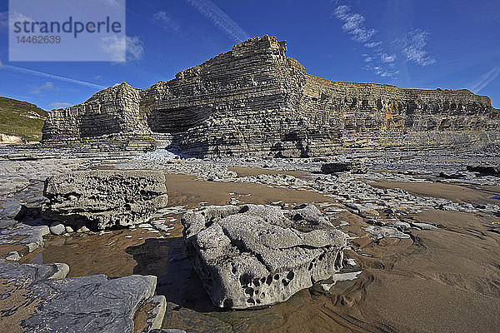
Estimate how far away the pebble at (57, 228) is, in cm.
340.7
